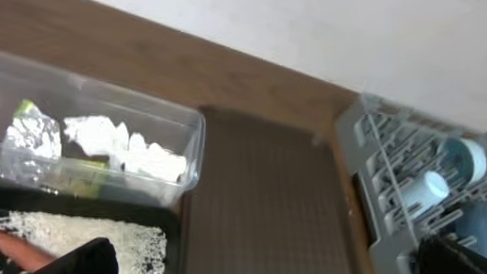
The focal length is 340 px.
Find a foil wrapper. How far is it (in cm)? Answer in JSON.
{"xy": [33, 159], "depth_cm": 35.3}
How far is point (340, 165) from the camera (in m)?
0.703
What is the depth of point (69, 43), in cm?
59.0
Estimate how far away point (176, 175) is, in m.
0.472
